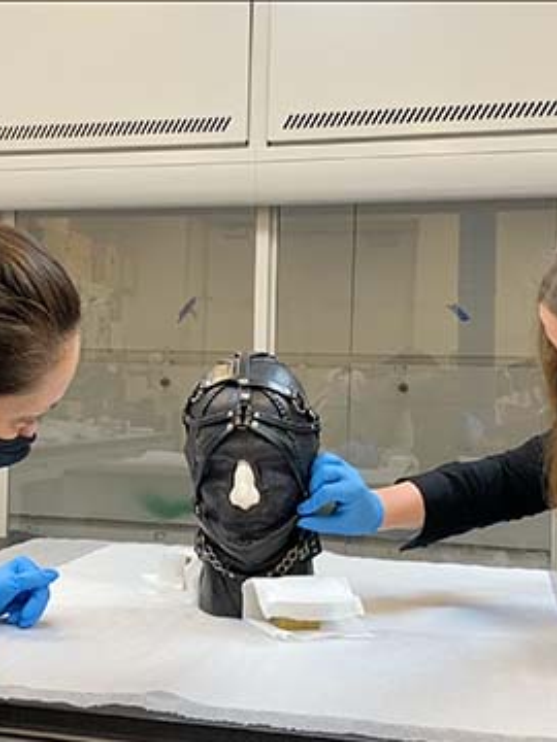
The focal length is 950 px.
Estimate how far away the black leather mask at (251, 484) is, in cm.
135.7
